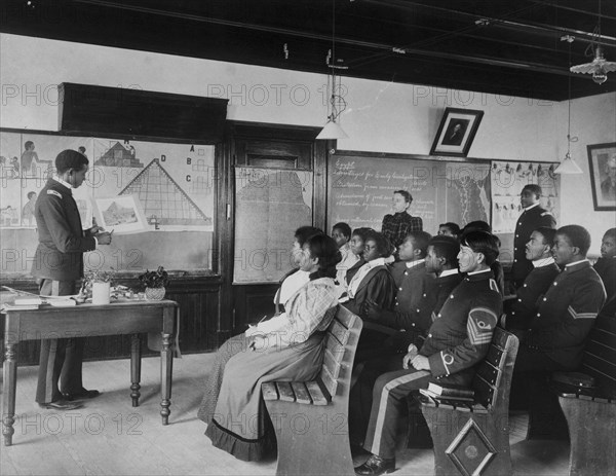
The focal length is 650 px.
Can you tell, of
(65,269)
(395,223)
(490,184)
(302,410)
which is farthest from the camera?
(490,184)

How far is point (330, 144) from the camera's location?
293 inches

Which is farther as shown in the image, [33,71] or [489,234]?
[33,71]

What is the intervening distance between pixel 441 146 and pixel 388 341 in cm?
412

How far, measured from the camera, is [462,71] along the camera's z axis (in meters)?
7.95

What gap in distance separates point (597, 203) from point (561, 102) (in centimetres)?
152

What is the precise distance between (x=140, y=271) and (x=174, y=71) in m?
2.04

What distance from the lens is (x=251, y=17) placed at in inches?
235

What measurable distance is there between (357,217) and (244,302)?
5.61 ft

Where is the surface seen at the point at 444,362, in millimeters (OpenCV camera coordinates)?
(697, 637, 3340)

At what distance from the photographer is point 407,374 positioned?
3518 mm

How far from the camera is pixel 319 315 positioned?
362cm

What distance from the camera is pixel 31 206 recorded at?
5930mm

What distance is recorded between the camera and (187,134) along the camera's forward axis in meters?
6.55

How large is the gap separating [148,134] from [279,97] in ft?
5.13

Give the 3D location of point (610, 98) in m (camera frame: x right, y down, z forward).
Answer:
(4.03, -1.86, 8.69)

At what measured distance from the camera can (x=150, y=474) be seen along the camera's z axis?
346 cm

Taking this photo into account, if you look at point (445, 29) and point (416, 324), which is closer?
point (416, 324)

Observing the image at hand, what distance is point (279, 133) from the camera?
710 centimetres

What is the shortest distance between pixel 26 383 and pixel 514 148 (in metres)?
6.60

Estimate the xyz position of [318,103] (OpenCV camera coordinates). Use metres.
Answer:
(0.12, -1.52, 7.38)

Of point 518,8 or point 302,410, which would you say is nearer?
point 302,410

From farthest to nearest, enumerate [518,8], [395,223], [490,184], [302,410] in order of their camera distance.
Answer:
[490,184], [395,223], [518,8], [302,410]
